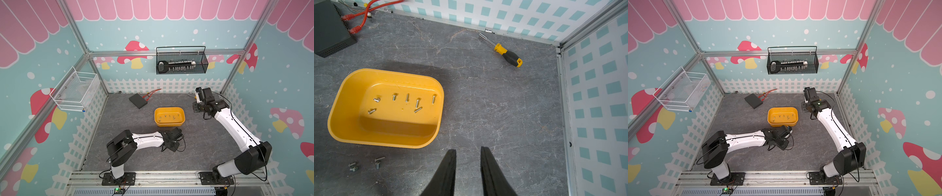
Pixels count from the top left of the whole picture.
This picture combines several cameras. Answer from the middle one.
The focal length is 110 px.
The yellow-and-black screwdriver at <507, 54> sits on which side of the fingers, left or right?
Right.

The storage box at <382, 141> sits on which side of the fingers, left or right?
Left.

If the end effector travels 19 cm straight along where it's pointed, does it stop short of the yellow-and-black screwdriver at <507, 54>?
Yes.

